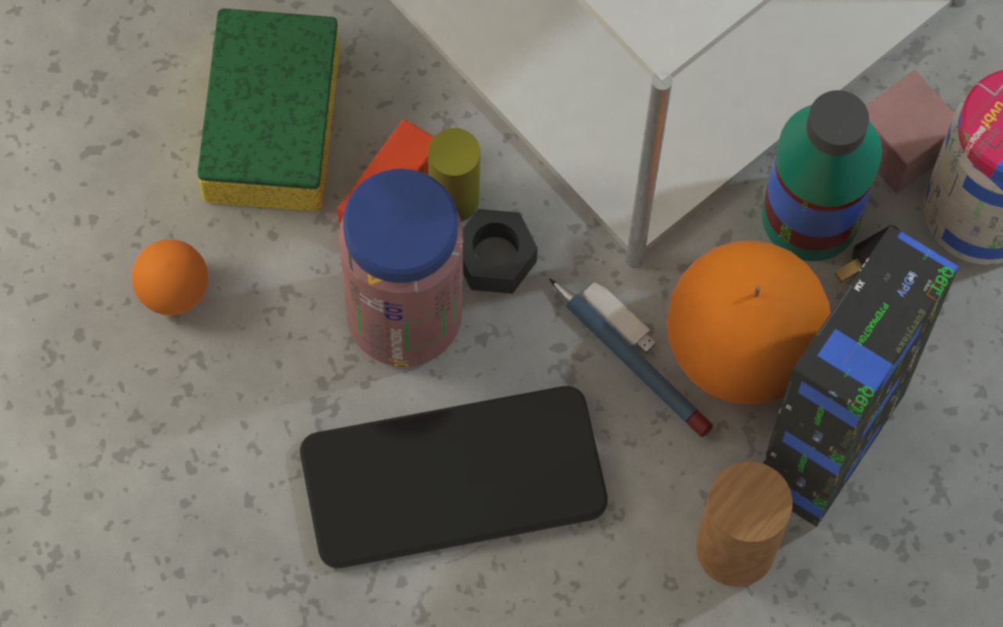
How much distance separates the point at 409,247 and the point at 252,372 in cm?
15.7

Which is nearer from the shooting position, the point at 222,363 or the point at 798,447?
the point at 798,447

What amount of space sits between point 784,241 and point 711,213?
0.045 m

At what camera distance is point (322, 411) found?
1.564 m

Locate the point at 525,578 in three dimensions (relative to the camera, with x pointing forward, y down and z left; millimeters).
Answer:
(1533, 136, -12)

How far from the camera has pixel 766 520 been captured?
1.463m

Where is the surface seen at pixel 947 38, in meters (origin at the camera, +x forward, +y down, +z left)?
(1.647, -0.151, -0.245)

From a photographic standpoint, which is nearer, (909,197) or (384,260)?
(384,260)

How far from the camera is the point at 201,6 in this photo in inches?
64.82

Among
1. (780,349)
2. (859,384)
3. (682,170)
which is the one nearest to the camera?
(859,384)

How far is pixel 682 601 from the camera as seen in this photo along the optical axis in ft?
5.019

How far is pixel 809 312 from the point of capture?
1.514 meters

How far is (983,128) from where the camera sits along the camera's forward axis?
58.93 inches

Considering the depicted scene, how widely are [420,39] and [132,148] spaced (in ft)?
0.551

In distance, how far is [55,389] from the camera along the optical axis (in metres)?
1.565

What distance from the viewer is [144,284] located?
1.552m

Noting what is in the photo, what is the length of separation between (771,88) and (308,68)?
9.89 inches
